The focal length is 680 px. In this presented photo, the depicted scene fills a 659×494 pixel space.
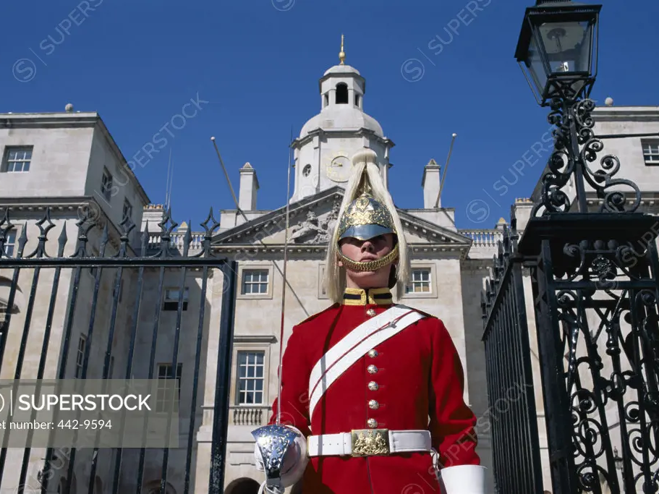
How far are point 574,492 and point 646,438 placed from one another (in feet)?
1.58

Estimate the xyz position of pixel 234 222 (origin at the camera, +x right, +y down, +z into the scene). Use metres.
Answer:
(-3.67, -0.95, 26.28)

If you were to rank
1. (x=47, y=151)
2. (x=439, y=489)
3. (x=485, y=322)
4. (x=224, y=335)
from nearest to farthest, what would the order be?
(x=439, y=489) → (x=224, y=335) → (x=485, y=322) → (x=47, y=151)

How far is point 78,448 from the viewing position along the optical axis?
18.7m

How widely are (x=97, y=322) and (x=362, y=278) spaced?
19.4 m

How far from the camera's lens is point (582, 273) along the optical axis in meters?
3.98

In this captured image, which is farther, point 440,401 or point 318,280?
point 318,280

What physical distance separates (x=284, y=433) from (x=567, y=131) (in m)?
2.51

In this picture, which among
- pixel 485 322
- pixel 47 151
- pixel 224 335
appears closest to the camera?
pixel 224 335

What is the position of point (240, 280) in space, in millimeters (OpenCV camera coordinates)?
(-3133, 1198, 23880)

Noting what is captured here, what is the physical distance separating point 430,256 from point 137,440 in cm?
1184

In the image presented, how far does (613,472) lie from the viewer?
372 centimetres

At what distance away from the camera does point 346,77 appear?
112ft

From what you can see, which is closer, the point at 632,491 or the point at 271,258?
the point at 632,491

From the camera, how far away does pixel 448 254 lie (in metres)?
24.5

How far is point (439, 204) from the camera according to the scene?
2859 centimetres

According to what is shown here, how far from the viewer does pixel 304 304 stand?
2359cm

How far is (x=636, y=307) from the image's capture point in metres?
3.87

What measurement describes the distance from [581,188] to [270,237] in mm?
21357

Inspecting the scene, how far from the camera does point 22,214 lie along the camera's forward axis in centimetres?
2042

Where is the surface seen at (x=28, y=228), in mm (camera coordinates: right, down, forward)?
(-8597, -516, 19442)

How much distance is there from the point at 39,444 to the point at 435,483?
1516 cm

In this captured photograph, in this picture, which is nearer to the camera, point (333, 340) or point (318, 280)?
point (333, 340)
